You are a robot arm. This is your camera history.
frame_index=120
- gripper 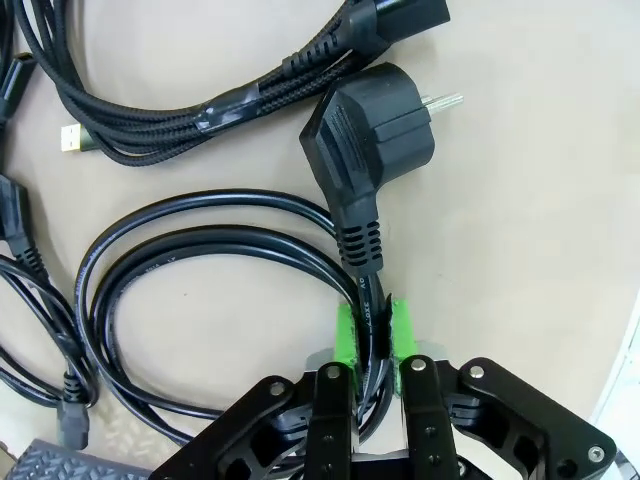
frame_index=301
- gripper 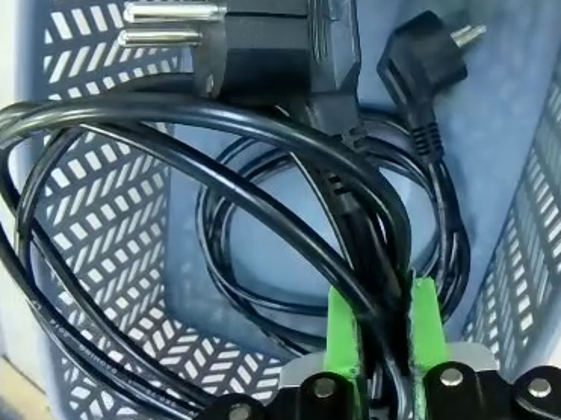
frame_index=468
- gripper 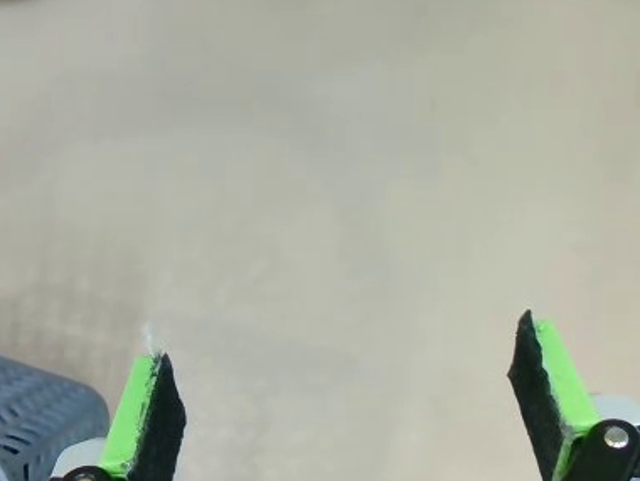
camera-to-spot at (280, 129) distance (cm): 31.8
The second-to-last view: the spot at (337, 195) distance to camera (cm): 12.9
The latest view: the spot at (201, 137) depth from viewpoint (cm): 32.0
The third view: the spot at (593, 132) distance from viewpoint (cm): 31.0
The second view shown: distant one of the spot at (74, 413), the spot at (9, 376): spot at (9, 376)
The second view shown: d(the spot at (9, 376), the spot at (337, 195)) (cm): 266.0
